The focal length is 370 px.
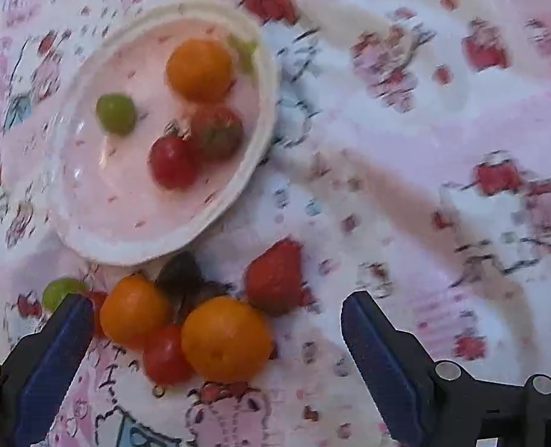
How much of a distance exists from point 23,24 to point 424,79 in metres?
0.464

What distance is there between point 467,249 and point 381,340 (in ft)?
0.251

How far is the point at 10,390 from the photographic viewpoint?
58mm

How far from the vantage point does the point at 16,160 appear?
29.0 cm

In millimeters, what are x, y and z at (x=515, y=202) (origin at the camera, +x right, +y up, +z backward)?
(102, 7, -131)

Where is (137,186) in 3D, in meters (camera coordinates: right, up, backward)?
(-0.095, 0.025, -0.242)

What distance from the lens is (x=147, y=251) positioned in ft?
0.651

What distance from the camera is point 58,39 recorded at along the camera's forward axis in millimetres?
295

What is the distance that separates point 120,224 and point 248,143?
0.344 feet

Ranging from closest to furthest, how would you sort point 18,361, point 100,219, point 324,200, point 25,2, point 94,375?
point 18,361 → point 324,200 → point 94,375 → point 100,219 → point 25,2

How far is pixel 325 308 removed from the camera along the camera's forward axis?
0.173 m

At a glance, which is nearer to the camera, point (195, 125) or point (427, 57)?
point (427, 57)

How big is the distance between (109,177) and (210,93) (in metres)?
0.103

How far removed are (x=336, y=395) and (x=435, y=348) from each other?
0.160ft

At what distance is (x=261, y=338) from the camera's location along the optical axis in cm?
16.1

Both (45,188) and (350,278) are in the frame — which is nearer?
(350,278)

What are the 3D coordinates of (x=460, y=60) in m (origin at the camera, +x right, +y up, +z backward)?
(0.102, 0.084, -0.166)

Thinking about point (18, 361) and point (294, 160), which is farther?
point (294, 160)

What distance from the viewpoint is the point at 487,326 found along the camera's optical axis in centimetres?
13.6

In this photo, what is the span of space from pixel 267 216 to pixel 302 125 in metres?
0.052

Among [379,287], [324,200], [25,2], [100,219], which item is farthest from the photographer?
[25,2]

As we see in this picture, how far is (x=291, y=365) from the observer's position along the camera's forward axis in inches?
6.69
